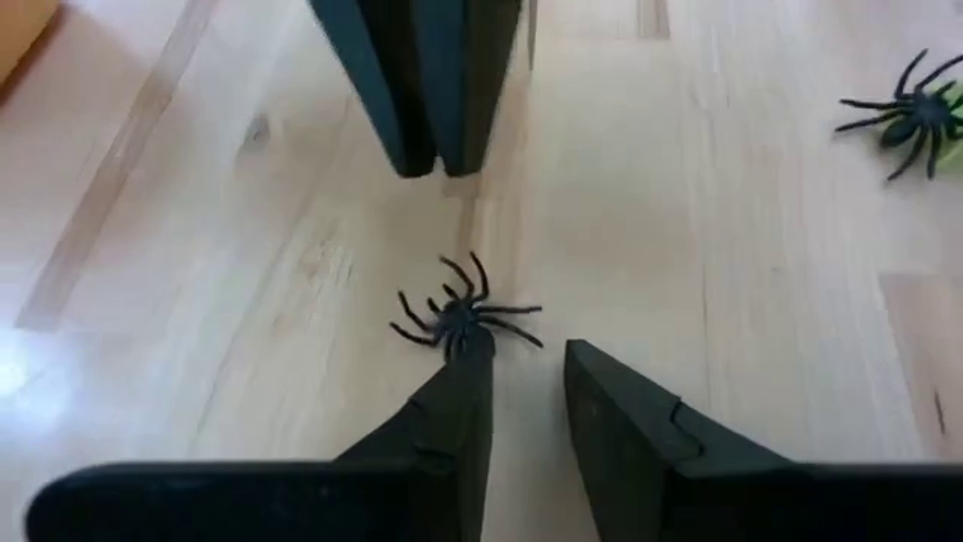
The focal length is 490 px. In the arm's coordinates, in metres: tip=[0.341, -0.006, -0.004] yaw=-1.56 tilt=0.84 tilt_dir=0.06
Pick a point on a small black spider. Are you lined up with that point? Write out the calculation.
Small black spider: at (462, 316)
Where the gripper would land if lowered vertically: (530, 363)
Gap right in the image ≈ -0.016 m
Gap up in the image ≈ 0.012 m
Image right, in the arm's axes = (cos(yaw), sin(yaw)) = (cos(-1.56), sin(-1.56)) = (0.011, -1.000)
Image up, in the arm's axes = (-sin(yaw), cos(yaw)) = (1.000, 0.011)
Move = gap right × image right + gap up × image up = -0.016 × (0.011, -1.000) + 0.012 × (1.000, 0.011) = (0.012, 0.016) m
New position = tip + move = (0.341, -0.006) + (0.012, 0.016) = (0.353, 0.010) m
Distance to move = √(0.012² + 0.016²) = 0.02000 m
Lined up (within 0.02 m)? 0.02000 ≥ 0.02, so no
